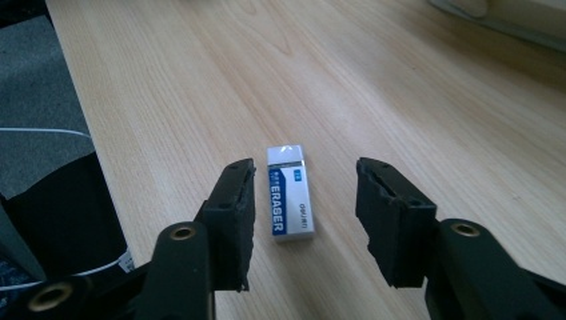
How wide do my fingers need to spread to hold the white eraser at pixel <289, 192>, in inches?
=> It's about 0.7 inches across.
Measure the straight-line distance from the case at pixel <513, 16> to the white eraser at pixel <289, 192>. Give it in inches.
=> Best guess: 6.3 inches.
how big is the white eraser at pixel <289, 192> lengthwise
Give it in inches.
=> I'd say 1.7 inches.
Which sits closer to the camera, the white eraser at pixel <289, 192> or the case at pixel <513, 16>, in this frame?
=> The white eraser is closer.
